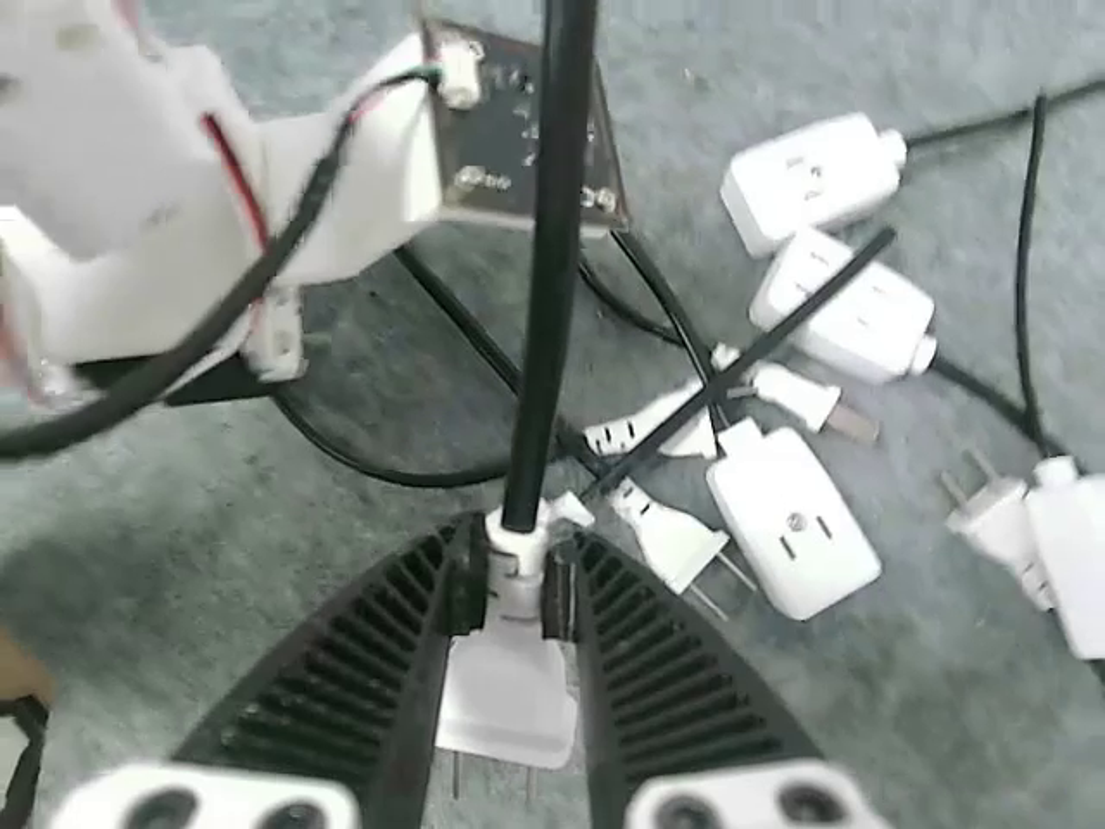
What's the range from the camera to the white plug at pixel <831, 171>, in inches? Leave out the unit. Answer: 9.8
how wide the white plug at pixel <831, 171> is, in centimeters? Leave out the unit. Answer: 3.4
